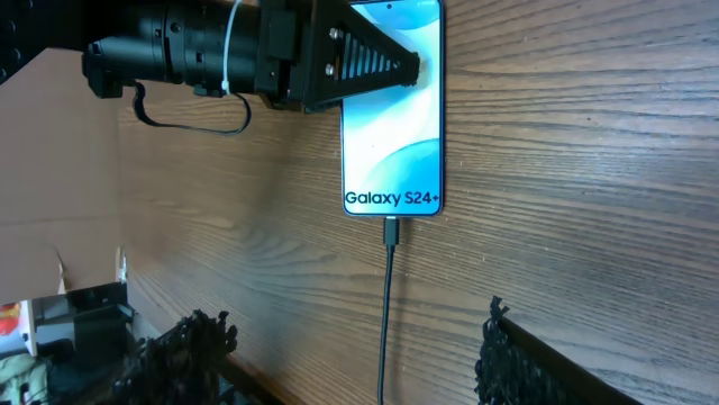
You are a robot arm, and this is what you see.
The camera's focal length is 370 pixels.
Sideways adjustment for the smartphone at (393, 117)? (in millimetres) 27 mm right
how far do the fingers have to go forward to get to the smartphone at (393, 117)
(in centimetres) 20.9 cm
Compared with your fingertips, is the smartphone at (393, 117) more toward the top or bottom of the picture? top
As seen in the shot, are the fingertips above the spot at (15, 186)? no
